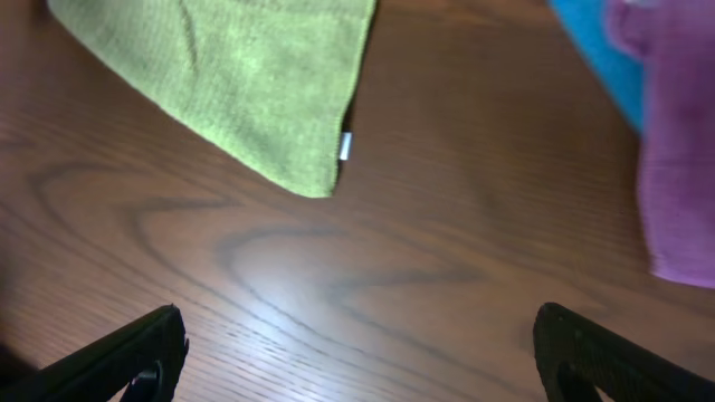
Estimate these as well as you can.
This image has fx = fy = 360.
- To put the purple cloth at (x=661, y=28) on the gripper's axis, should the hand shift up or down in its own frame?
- up
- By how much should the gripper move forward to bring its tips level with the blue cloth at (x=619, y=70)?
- roughly 18 cm
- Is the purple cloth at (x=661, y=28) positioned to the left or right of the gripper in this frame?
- right
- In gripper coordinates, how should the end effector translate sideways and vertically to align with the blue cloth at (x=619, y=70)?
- right: 18 cm; up: 5 cm
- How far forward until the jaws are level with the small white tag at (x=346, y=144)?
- roughly 20 cm
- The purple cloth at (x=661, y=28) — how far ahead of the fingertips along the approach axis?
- roughly 17 cm
